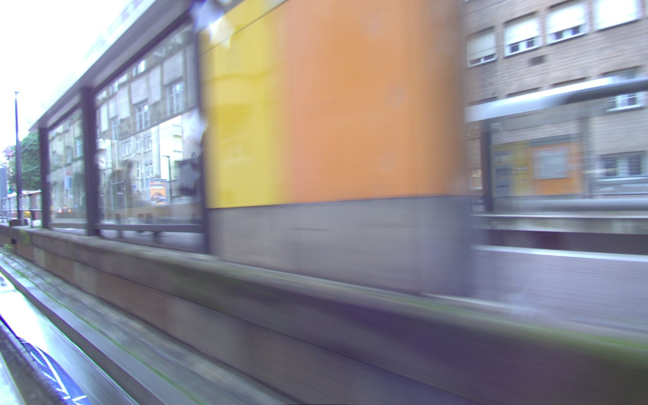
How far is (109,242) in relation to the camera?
16.3 feet

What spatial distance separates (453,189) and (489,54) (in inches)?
23.0

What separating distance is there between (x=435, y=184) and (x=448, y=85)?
46 centimetres

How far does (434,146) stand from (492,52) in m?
0.45

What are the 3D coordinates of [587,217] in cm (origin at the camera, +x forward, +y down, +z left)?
(131, 6, -105)

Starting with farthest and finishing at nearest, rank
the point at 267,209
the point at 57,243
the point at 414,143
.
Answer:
1. the point at 57,243
2. the point at 267,209
3. the point at 414,143

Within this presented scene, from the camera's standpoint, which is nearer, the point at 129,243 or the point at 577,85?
the point at 577,85

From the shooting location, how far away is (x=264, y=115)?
7.37 feet

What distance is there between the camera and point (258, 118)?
2315mm

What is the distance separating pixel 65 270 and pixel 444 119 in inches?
277

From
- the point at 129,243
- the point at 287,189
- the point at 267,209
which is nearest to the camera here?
the point at 287,189

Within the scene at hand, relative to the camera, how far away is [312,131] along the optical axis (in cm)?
199

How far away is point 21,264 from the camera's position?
844 cm

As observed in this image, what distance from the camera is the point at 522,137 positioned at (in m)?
1.42

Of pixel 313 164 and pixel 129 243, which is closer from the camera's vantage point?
pixel 313 164

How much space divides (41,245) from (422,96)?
26.9 ft

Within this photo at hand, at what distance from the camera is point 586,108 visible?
1299 millimetres

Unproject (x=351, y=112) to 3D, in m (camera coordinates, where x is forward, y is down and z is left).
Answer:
(1.94, -0.50, -0.19)

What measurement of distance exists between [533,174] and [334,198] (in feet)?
3.45

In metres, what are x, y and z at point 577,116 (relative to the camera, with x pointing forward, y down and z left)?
(1.31, -0.32, -1.00)

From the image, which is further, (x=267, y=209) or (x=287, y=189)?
(x=267, y=209)

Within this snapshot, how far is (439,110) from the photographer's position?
159 centimetres

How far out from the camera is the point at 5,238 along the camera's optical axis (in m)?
10.5
